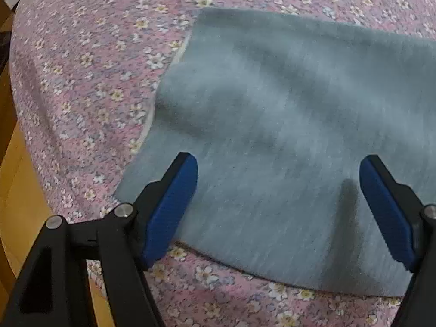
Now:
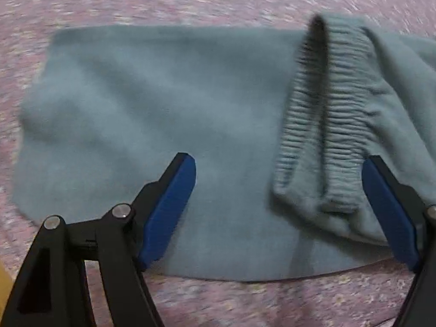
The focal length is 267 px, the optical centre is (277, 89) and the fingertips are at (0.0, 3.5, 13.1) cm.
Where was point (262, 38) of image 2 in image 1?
[433, 51]
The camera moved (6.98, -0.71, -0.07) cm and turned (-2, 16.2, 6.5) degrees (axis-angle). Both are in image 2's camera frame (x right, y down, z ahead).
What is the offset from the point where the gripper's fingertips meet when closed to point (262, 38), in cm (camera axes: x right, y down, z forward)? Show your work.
Same point in image 1: (433, 51)
Lens distortion: too large to triangulate
Estimated depth ~ 20.0 cm
Right of the camera = (x - centre x) * depth / focal length = (262 - 277) * 20.0 / 267 = -1.1 cm
Down from the camera = (y - centre y) * depth / focal length = (38 - 89) * 20.0 / 267 = -3.8 cm
From the fingertips = (right, down, depth) - fingertips = (-1.1, -3.8, 20.0) - (0.0, 3.5, 13.1) = (-1.1, -7.3, 6.9) cm
Is that point where the fingertips would close? no
